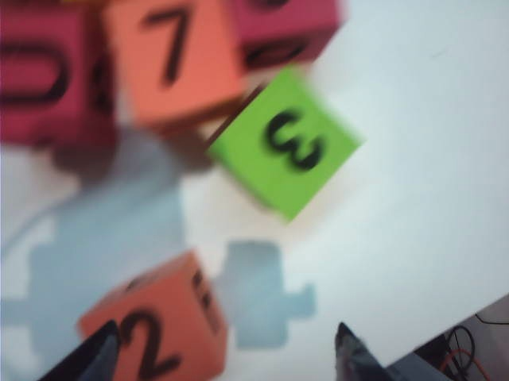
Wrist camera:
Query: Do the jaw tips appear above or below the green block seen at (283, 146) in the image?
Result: below
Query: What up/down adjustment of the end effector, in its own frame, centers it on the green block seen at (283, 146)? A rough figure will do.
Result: 0.02 m up
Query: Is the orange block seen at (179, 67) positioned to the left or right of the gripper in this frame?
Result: left
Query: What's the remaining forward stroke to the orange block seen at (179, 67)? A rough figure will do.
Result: around 0.10 m
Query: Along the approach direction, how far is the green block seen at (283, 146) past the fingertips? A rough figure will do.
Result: around 0.09 m
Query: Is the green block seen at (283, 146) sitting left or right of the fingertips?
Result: right
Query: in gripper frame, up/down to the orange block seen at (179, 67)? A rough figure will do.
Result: 0.05 m up
